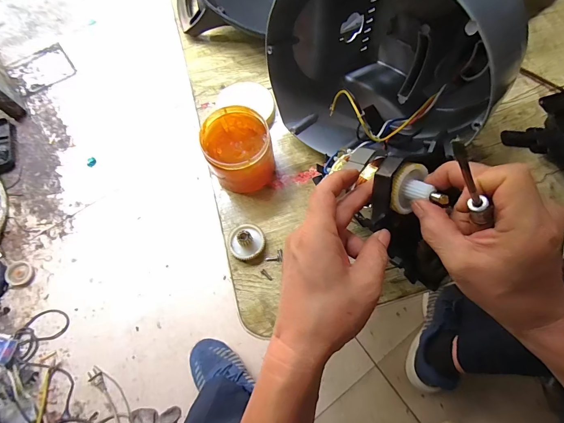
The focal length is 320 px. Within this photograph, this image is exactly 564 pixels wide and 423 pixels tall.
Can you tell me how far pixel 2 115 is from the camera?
3.493 feet

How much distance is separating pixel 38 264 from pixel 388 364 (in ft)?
3.106

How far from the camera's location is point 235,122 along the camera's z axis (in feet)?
1.341

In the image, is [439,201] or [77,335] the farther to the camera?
[77,335]

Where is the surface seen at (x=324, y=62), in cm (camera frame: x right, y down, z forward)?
(6.0, -20.9, 44.6)

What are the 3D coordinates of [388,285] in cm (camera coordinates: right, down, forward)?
(12.9, 8.9, 37.6)

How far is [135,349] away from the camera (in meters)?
0.800

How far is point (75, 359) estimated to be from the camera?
2.605 ft

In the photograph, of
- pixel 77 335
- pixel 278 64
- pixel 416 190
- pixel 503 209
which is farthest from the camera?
pixel 77 335

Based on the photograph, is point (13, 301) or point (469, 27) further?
point (13, 301)

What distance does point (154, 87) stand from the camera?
1.139 m

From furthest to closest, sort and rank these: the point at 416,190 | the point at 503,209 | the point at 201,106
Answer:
the point at 201,106 → the point at 416,190 → the point at 503,209

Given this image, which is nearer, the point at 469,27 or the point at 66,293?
the point at 469,27

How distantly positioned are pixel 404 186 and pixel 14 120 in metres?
1.266

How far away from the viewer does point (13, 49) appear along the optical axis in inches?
48.25

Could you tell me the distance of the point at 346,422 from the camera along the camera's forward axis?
2.427 ft

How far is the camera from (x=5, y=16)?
131.8 cm

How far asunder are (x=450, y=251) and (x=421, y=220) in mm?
35

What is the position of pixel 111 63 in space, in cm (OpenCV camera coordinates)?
(-61.5, -53.8, 118.5)

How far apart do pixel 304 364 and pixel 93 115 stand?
1169 mm

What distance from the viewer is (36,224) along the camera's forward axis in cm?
92.4

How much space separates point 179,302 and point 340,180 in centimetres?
70.2

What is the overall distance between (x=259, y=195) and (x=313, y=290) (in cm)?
22.3
